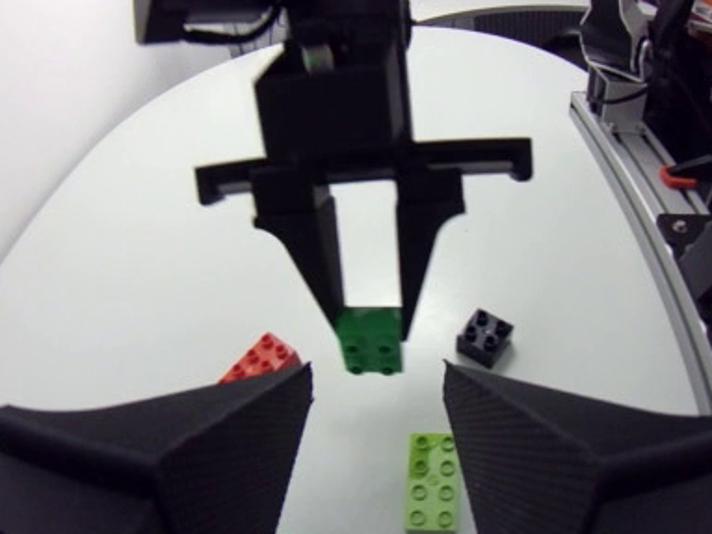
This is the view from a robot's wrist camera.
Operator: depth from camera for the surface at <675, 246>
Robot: 277 mm
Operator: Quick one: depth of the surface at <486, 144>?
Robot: 178 mm
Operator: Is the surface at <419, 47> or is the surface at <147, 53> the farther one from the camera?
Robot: the surface at <147, 53>
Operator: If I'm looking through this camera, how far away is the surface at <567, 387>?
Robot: 265 mm
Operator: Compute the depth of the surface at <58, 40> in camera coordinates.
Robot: 600 mm
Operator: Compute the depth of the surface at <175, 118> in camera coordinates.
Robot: 721 mm
